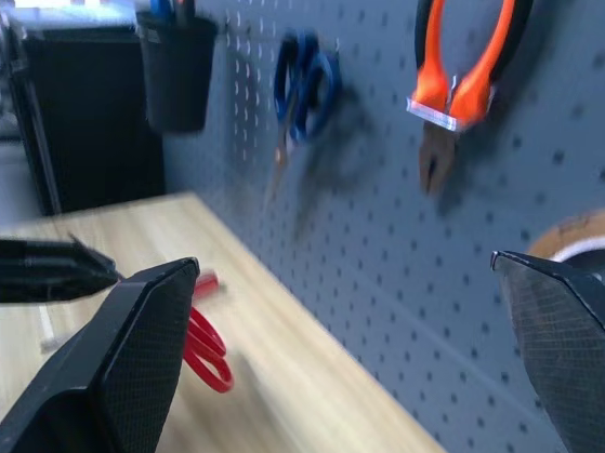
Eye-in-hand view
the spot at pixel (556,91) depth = 21.2 cm
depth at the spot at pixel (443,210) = 28.6 cm
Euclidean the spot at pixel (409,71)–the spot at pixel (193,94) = 24.4 cm
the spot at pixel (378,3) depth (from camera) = 29.1 cm
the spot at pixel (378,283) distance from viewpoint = 36.0 cm
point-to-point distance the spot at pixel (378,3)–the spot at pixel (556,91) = 13.8 cm
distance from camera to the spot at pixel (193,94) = 44.0 cm
